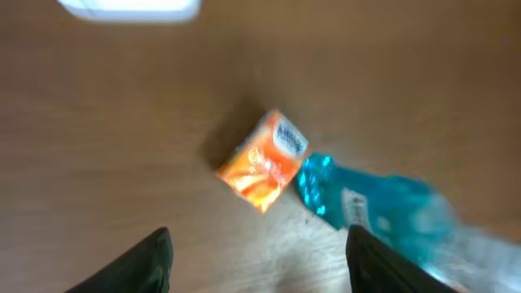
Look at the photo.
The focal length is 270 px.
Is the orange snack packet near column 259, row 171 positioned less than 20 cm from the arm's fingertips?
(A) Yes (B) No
A
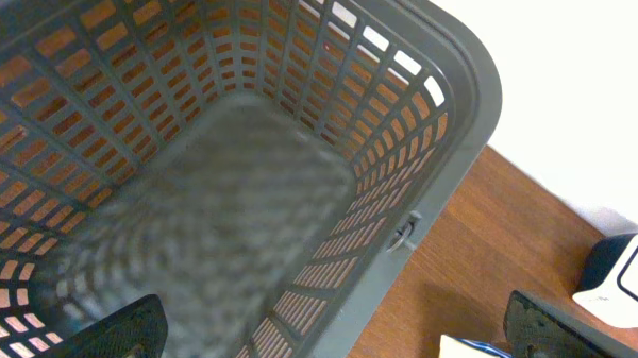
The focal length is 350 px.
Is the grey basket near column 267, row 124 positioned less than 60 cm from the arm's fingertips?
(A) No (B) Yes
B
